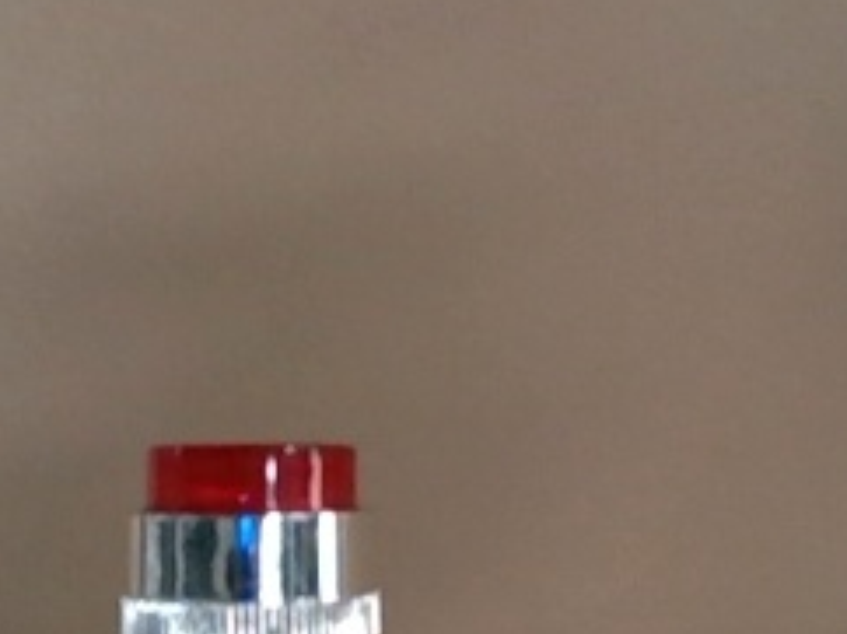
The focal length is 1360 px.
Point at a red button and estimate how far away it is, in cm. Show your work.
Position in the image: (187, 478)
Opposite edges: (148, 478), (355, 478)
Apparent size = 355 − 148 = 207 px
True size ≈ 2.3 cm
Distance from the camera = focal length × true size / apparent size = 1360 × 2.3 / 207 = 15.1 cm
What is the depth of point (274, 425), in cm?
37.8
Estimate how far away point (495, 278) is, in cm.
36.1
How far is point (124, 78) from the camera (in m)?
0.358
